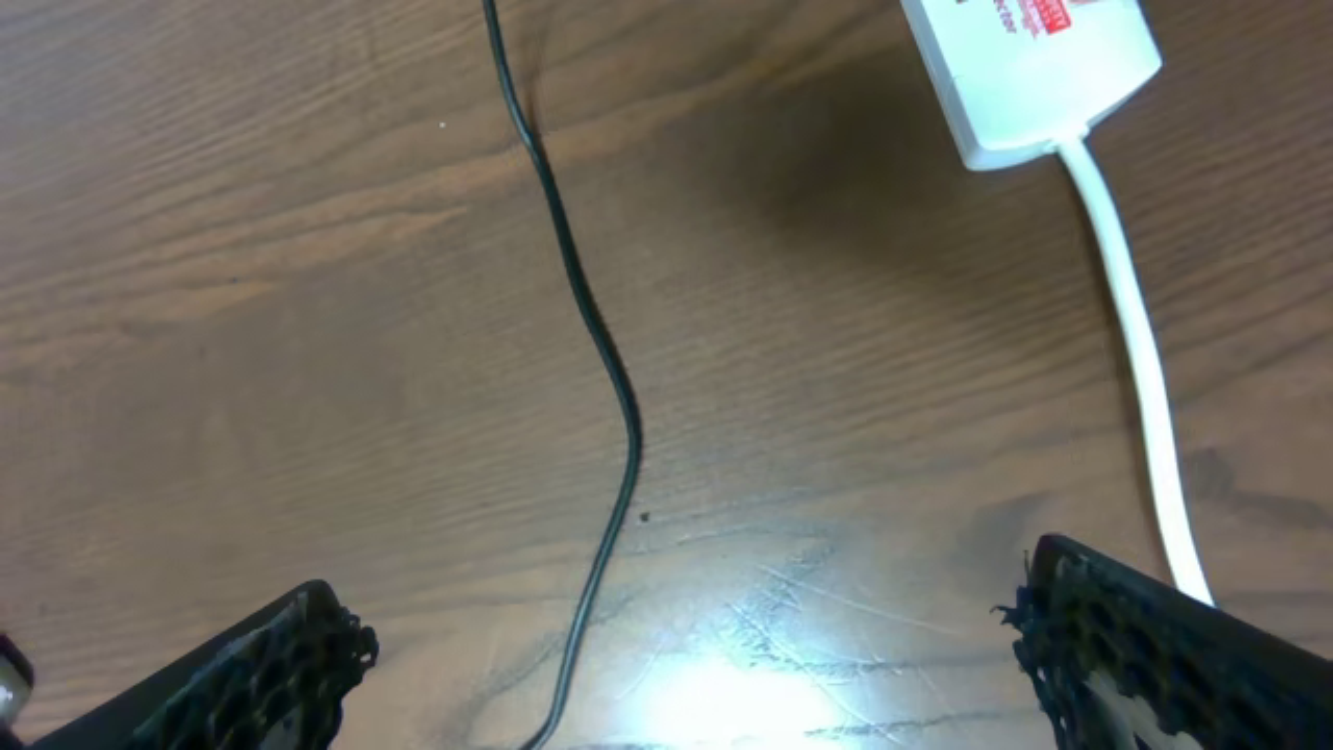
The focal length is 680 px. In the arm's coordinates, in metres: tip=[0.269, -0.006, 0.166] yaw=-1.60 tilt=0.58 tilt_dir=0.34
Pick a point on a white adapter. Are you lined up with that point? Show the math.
White adapter: pixel (1038, 63)
Where the gripper would land: (766, 509)
Offset right in the picture ≈ 0.096 m
Offset up in the picture ≈ 0.152 m
Picture right, in the arm's axes = (cos(yaw), sin(yaw)) = (cos(-1.60), sin(-1.60)) = (-0.029, -1.000)
Picture up, in the arm's axes = (-sin(yaw), cos(yaw)) = (1.000, -0.029)
Move = offset right × picture right + offset up × picture up = 0.096 × (-0.029, -1.000) + 0.152 × (1.000, -0.029) = (0.149, -0.100) m
Goal = tip + move = (0.269, -0.006) + (0.149, -0.100) = (0.418, -0.106) m
Distance to move = √(0.149² + (-0.100)²) = 0.179 m
Lined up (within 0.02 m)? 0.179 ≥ 0.02, so no
